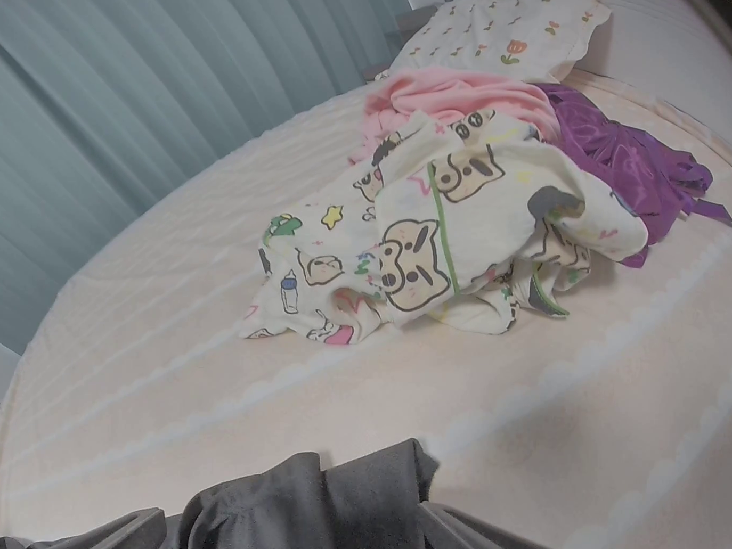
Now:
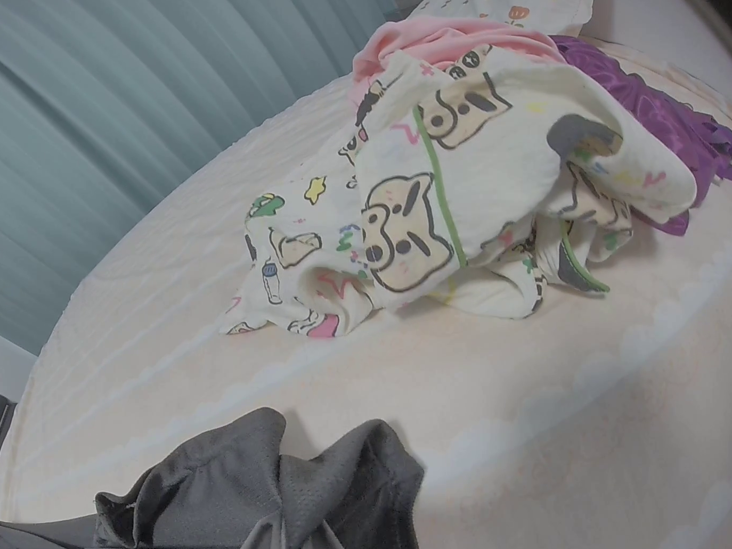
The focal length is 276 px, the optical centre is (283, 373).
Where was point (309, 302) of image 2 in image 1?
[330, 315]
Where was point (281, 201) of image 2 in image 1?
[299, 223]
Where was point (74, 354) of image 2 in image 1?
[68, 352]
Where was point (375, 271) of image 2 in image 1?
[389, 294]
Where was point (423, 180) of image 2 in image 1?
[431, 226]
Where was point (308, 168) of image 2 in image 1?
[324, 195]
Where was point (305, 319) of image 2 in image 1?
[321, 328]
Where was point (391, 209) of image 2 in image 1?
[404, 245]
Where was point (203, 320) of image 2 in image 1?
[218, 325]
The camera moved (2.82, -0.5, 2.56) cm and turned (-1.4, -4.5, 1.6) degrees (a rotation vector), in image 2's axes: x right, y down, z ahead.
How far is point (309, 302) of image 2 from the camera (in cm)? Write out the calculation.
Same point in image 1: (330, 315)
Lens distortion: small
Corrected for the turn = (330, 315) rotated by (1.4, 4.5, -1.6) degrees = (351, 305)
Parallax in x = 351 - 309 = 42 px
Pixels from centre = 351 - 283 = 68 px
Depth = (focal length * move right - pixels from centre * move ahead) / parallax = (276 * 2.82 - 68 * 2.56) / 42 = (778.32 - 174.08) / 42 = 604.24 / 42 = 14.4 cm
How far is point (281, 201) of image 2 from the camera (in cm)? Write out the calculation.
Same point in image 1: (299, 223)
Lens distortion: too large to triangulate
Depth: about 18.8 cm
